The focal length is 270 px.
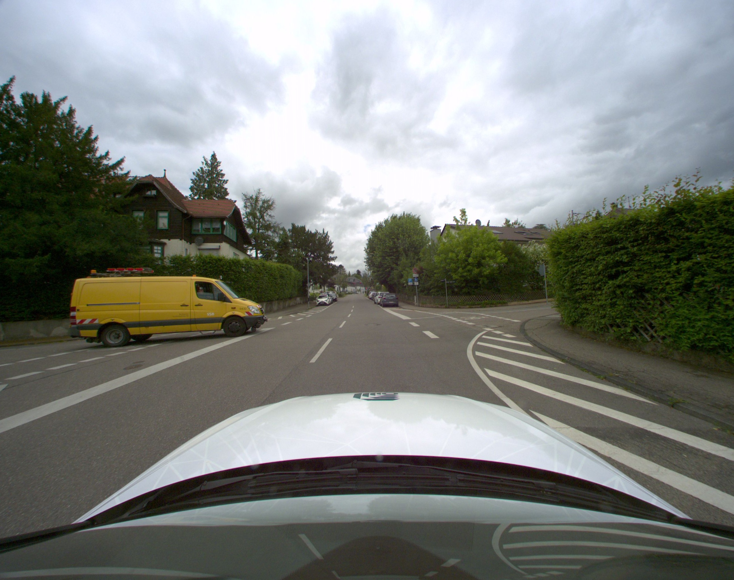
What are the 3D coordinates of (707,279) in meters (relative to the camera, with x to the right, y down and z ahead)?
(5.31, -0.13, 4.35)

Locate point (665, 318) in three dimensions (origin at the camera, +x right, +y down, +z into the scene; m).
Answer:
(5.45, 0.55, 5.10)

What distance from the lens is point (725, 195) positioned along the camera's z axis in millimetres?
4004

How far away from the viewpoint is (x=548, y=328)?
9.08 m

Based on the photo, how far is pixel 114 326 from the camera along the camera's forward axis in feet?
30.3

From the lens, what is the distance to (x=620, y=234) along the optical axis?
5.78 meters

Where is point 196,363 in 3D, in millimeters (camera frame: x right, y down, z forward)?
(-3929, 1665, 6151)

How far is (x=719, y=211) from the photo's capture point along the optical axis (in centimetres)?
410

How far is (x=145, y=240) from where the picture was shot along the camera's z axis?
1755cm

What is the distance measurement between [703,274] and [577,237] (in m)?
2.42

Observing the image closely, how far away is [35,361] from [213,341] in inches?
164

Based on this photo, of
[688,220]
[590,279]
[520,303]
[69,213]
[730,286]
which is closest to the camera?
[730,286]

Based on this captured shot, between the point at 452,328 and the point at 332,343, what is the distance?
4.87 metres

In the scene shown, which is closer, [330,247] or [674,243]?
[674,243]

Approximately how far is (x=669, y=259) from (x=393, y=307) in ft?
78.1

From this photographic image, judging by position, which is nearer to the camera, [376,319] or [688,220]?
[688,220]

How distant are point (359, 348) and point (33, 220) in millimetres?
16944

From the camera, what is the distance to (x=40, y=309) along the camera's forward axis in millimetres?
15351

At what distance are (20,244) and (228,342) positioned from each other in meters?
12.3

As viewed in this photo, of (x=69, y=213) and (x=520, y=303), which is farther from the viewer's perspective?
(x=520, y=303)

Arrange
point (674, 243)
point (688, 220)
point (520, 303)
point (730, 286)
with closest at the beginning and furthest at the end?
1. point (730, 286)
2. point (688, 220)
3. point (674, 243)
4. point (520, 303)

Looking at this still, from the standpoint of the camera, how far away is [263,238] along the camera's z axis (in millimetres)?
47465

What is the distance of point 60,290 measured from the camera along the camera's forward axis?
15.7 metres
